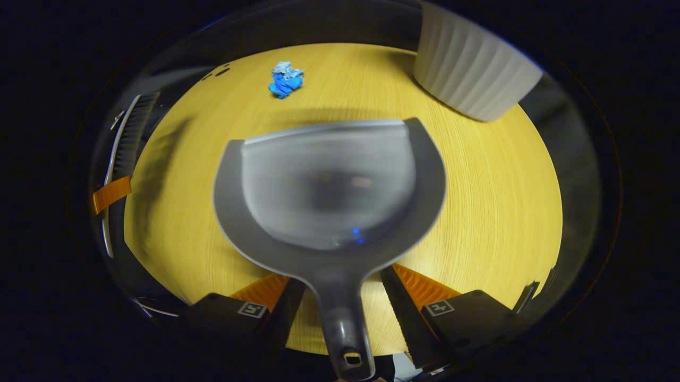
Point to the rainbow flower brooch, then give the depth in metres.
I can't find the rainbow flower brooch in this picture.

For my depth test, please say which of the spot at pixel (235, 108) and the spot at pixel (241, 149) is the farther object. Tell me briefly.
The spot at pixel (235, 108) is further away.

